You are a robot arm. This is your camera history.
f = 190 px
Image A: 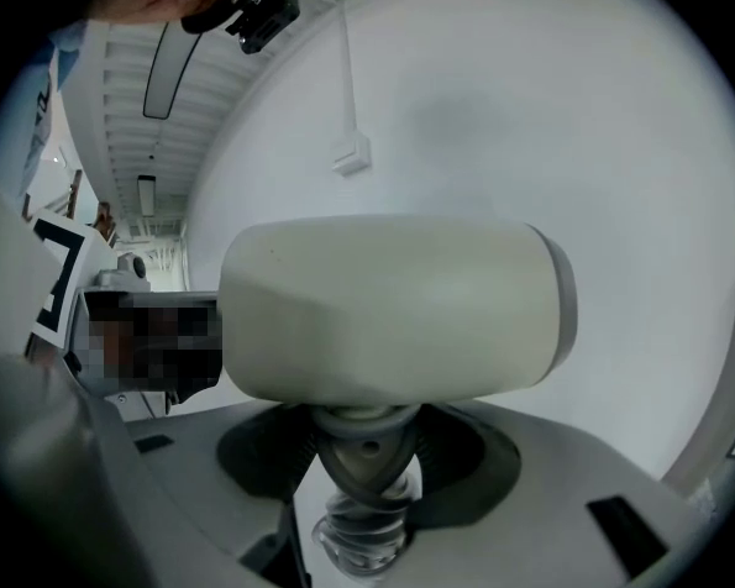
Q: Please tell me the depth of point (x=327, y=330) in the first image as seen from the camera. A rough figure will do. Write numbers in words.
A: Six centimetres
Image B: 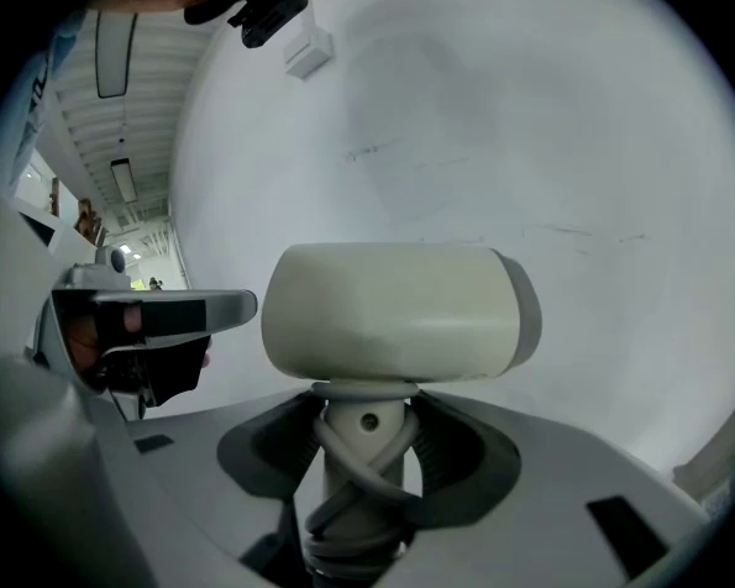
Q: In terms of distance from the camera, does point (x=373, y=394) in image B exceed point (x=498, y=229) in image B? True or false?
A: False
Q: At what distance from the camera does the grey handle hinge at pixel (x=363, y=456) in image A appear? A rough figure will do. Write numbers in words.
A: Eight centimetres
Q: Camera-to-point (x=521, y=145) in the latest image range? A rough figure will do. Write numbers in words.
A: Fourteen centimetres
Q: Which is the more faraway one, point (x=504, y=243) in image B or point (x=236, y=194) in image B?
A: Point (x=236, y=194) in image B
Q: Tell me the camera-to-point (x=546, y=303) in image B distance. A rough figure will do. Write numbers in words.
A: Eighteen centimetres
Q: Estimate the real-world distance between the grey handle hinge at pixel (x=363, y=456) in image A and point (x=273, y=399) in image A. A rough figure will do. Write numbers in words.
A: Five centimetres
